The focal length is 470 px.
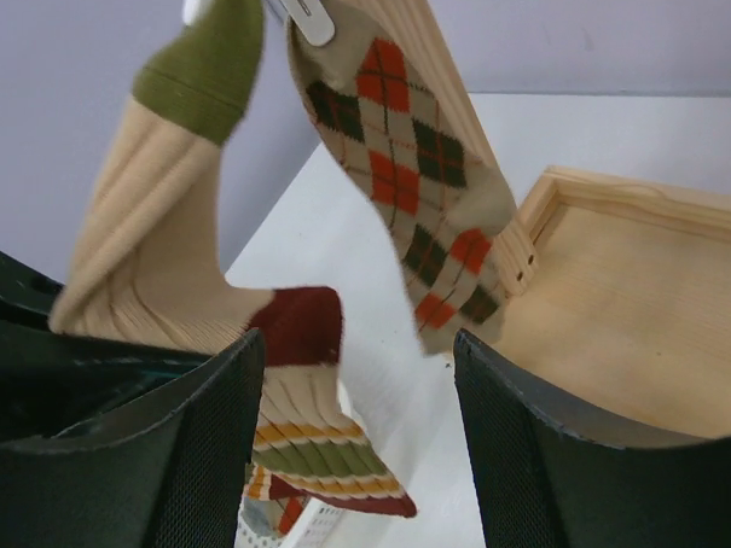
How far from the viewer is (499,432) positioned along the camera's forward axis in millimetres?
97

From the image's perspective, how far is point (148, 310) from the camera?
0.166 meters

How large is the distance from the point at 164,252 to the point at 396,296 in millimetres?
450

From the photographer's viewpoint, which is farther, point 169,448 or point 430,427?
point 430,427

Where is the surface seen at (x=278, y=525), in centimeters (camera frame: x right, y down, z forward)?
(-8.8, 25.6, 47.7)

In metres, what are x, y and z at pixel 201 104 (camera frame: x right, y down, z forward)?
(-0.047, -0.049, 0.135)

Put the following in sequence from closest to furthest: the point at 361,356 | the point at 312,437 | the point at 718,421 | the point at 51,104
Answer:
the point at 312,437, the point at 718,421, the point at 361,356, the point at 51,104

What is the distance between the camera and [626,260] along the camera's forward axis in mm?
467

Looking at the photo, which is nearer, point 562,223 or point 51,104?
point 562,223

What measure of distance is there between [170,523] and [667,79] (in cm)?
67.3

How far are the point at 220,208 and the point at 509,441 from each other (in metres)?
0.827

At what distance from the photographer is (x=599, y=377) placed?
1.393ft

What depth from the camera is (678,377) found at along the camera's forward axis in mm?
394

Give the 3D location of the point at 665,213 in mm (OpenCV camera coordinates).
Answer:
(285, -58, 445)

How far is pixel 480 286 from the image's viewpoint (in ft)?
1.227

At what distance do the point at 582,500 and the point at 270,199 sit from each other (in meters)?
0.902

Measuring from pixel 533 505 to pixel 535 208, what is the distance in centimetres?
46.2

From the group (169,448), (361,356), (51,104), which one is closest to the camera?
(169,448)

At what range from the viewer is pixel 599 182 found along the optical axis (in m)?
0.474

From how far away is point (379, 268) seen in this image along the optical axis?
2.087 ft

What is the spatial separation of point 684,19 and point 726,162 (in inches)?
6.32

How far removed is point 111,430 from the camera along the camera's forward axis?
0.074 metres
